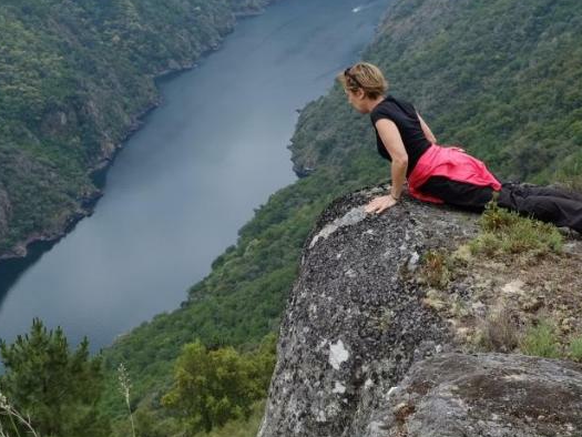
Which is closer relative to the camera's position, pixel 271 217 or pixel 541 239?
pixel 541 239

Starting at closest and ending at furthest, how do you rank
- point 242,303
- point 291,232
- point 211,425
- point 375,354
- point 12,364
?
1. point 375,354
2. point 12,364
3. point 211,425
4. point 242,303
5. point 291,232

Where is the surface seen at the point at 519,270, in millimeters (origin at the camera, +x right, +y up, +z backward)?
(1894, -419, -6317)

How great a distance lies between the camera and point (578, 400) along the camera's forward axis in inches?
178

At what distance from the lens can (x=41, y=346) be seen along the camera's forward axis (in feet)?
57.1

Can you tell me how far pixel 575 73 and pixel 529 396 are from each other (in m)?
66.9

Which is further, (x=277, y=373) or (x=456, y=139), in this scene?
(x=456, y=139)

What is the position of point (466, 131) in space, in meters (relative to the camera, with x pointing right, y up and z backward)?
(16.51, 8.34, -70.75)

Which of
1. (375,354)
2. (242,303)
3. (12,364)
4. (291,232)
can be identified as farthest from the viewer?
(291,232)

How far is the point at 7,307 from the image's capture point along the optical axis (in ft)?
233

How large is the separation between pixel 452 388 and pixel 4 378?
14.5 metres

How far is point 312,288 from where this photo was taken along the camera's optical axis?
7.03 metres

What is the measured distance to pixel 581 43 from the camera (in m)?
75.0

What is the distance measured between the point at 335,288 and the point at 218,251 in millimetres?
72684

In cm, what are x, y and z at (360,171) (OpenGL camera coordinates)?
(699, 485, -7524)

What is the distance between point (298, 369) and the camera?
263 inches

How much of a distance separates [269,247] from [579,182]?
59.1 metres

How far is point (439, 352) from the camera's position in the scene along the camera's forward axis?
568cm

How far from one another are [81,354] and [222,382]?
38.4ft

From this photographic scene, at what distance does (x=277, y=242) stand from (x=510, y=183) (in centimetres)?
6158

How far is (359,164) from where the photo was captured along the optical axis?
255 ft

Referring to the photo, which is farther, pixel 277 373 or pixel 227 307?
pixel 227 307

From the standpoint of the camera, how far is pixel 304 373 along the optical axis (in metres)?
6.59
